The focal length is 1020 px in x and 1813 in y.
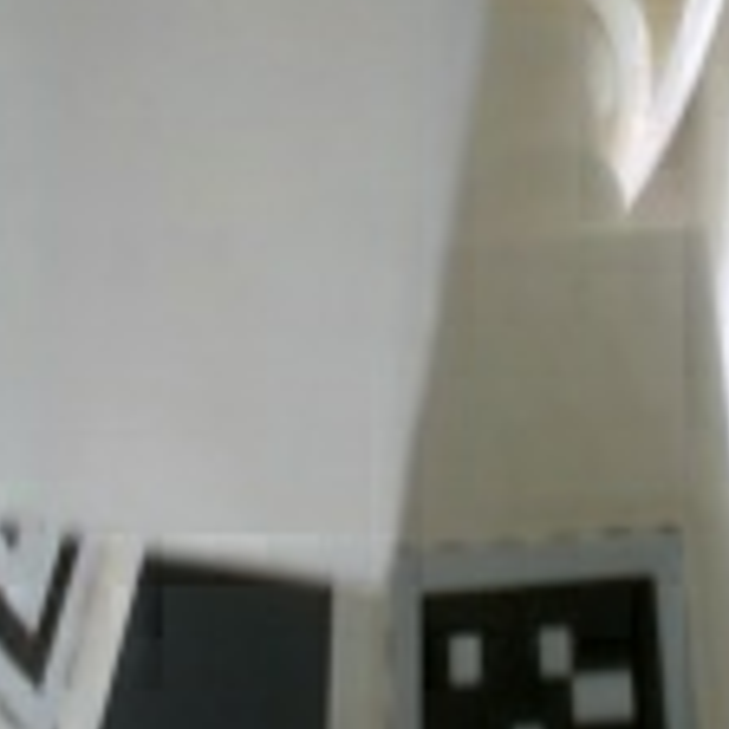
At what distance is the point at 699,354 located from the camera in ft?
0.280

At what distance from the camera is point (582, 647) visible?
0.078 m

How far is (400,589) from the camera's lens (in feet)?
0.269

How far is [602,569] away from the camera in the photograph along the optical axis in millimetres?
80

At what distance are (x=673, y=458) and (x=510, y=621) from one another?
0.016 m

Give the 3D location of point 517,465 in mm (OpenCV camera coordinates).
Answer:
(13, 5, 84)

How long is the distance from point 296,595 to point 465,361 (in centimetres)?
15.5

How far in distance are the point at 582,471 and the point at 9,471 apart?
0.048 metres

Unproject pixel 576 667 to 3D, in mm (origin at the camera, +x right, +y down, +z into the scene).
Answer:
(16, 13, 78)

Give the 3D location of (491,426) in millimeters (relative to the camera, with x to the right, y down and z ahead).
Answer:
(11, 3, 85)

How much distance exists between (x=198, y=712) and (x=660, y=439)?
201 millimetres

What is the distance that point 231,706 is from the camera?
265 mm

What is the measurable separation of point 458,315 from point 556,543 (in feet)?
0.049

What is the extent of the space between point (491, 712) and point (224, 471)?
35 mm

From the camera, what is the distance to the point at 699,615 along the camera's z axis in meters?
0.079

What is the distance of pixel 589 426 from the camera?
0.084 meters

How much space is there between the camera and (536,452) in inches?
3.31

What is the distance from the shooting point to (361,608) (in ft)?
0.274
